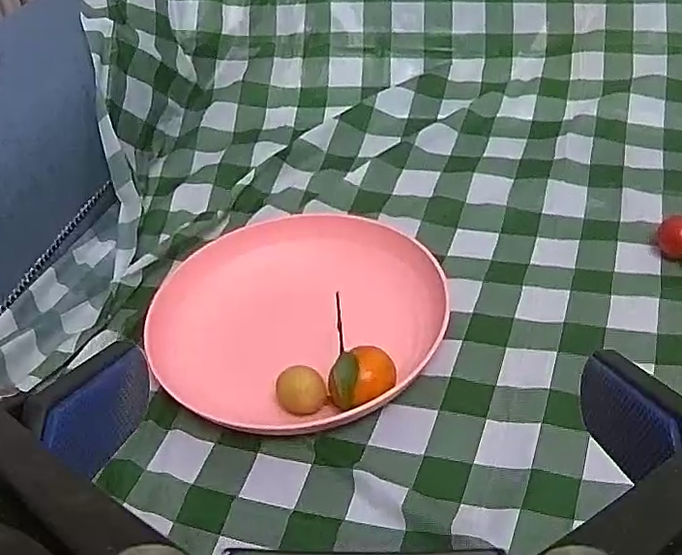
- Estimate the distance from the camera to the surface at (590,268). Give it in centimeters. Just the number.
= 49.1
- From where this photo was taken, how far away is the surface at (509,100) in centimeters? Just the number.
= 65.2
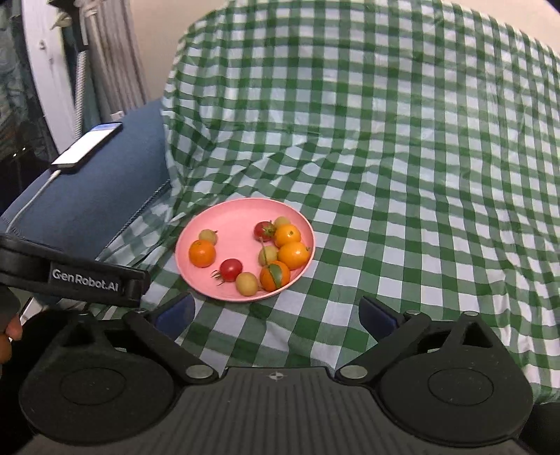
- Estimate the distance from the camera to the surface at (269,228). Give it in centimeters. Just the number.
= 38.2
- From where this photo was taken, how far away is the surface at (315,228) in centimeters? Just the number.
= 42.1
